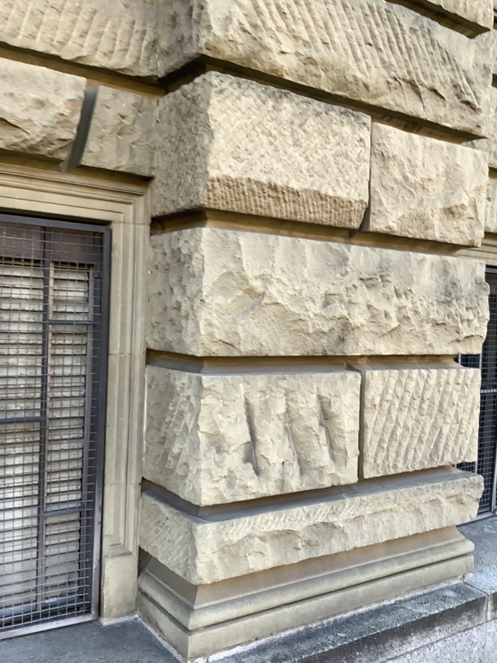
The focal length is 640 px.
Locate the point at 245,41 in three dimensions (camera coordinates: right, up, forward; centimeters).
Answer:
(-1, 101, 223)

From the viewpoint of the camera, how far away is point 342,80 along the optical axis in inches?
98.2

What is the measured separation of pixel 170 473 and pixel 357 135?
58.0 inches

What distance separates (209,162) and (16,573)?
1716 mm

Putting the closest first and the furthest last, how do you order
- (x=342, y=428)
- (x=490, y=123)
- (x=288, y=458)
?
(x=288, y=458) → (x=342, y=428) → (x=490, y=123)

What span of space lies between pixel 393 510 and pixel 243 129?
165 cm

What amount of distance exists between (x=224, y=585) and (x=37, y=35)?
2.03 meters

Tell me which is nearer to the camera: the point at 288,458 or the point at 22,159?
the point at 22,159

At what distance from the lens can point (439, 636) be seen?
2745 millimetres

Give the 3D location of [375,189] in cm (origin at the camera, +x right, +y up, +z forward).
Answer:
(52, 58, 260)

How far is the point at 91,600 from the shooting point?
2594 millimetres

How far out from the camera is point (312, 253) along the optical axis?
241 cm

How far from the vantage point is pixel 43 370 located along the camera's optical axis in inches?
98.7

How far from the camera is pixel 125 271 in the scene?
2.52m

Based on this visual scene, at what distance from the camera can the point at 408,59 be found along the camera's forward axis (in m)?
2.67

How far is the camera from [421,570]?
2.86 meters

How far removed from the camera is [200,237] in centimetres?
223

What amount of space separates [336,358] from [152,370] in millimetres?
715

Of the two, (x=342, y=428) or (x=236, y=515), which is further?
(x=342, y=428)

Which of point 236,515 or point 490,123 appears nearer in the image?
point 236,515

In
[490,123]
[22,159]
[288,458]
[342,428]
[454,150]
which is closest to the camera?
[22,159]

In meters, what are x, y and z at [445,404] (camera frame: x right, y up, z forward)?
(0.90, -0.33, 2.93)

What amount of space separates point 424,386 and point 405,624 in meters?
0.99
